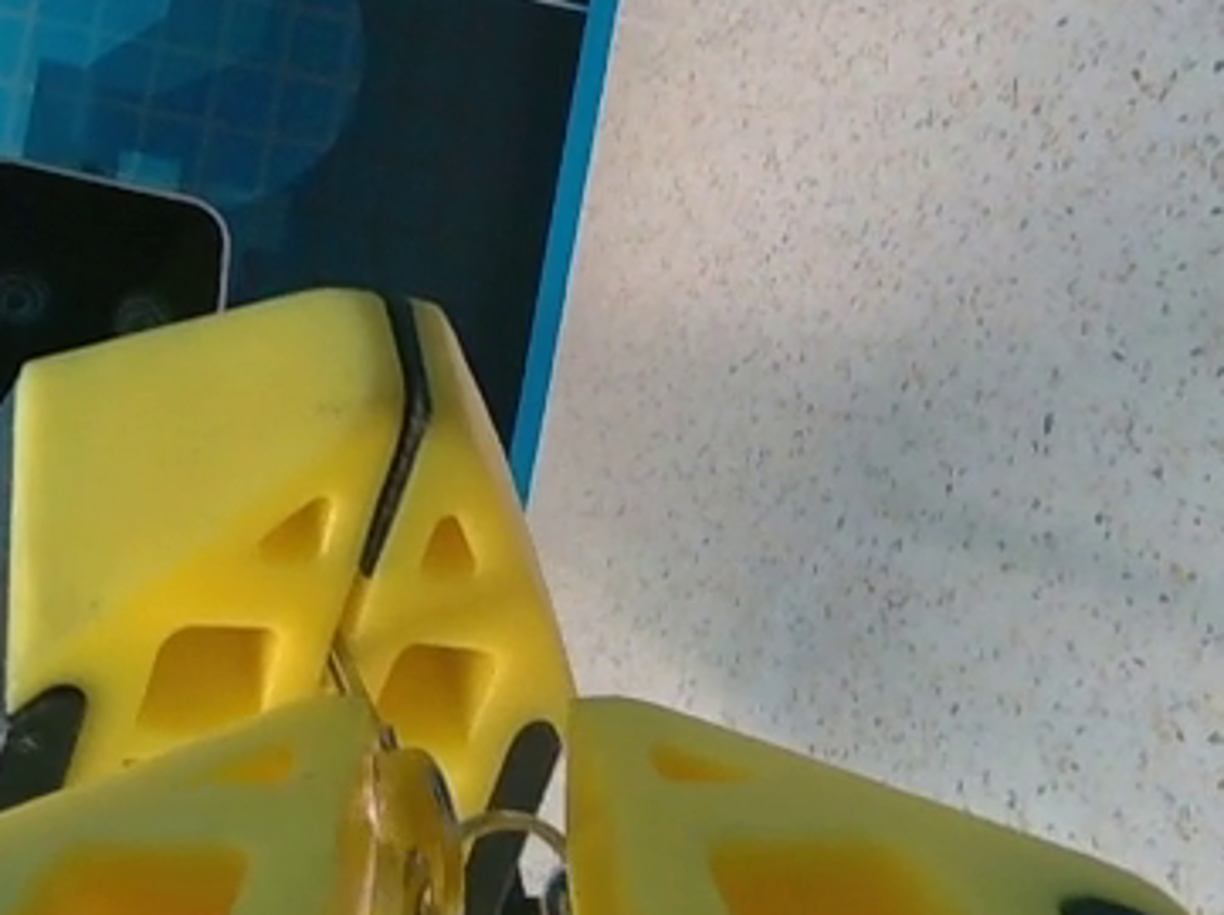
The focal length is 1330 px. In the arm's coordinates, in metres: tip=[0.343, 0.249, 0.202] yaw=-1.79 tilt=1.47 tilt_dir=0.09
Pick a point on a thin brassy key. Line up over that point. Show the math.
Thin brassy key: pixel (405, 825)
Going straight down, the gripper lands: right of the image
Error right in the image ≈ -0.025 m
Error up in the image ≈ 0.006 m
Image right, in the arm's axes = (cos(yaw), sin(yaw)) = (cos(-1.79), sin(-1.79)) = (-0.217, -0.976)
Image up, in the arm's axes = (-sin(yaw), cos(yaw)) = (0.976, -0.217)
Move = error right × image right + error up × image up = -0.025 × (-0.217, -0.976) + 0.006 × (0.976, -0.217) = (0.011, 0.023) m
Target = tip + move = (0.343, 0.249) + (0.011, 0.023) = (0.354, 0.272) m
Distance to move = √(0.011² + 0.023²) = 0.025 m
Lined up to begin with (within 0.02 m)? 0.025 ≥ 0.02, so no
